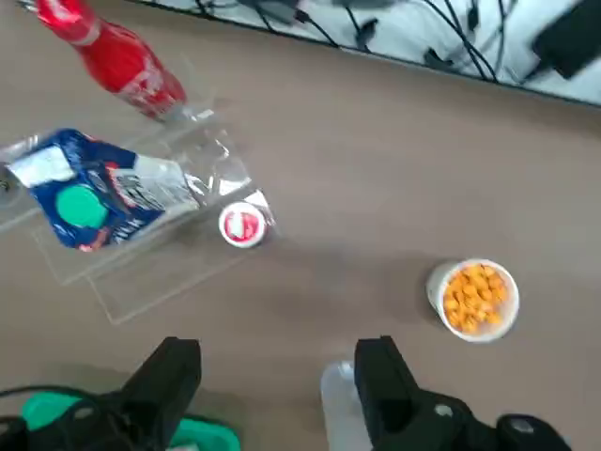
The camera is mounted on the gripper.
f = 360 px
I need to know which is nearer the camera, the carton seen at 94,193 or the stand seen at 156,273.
The carton
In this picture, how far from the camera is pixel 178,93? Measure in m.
~0.382m
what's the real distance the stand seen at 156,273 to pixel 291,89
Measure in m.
~0.354m
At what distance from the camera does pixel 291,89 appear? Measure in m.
~0.557m
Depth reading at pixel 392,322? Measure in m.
~0.582m
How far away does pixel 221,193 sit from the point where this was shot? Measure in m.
~0.562m
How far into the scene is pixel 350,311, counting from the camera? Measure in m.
~0.579m
